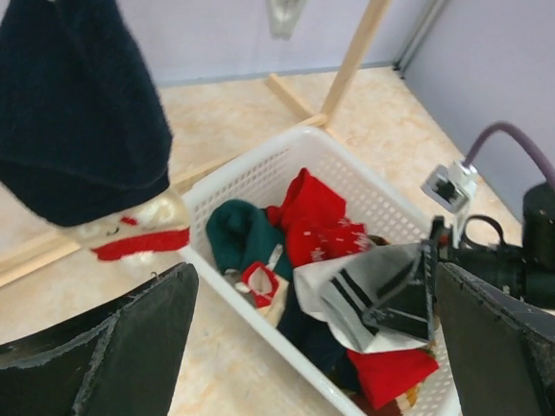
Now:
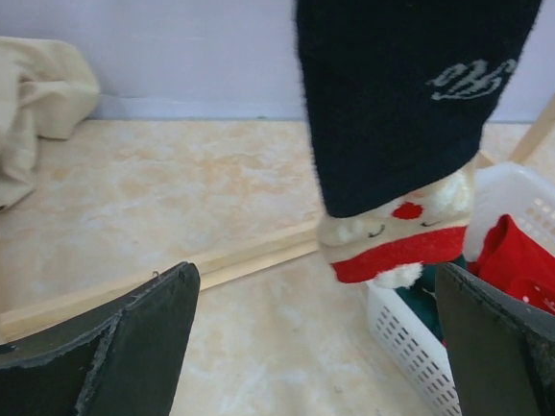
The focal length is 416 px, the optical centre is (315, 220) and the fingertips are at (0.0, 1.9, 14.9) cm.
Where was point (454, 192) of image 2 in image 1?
[154, 213]
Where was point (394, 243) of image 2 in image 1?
[131, 238]
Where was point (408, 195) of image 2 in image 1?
[118, 213]
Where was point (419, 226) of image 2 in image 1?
[142, 229]
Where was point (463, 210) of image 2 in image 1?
[169, 222]
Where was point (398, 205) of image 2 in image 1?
[119, 217]
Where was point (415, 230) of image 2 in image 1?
[142, 231]
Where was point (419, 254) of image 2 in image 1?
[150, 245]
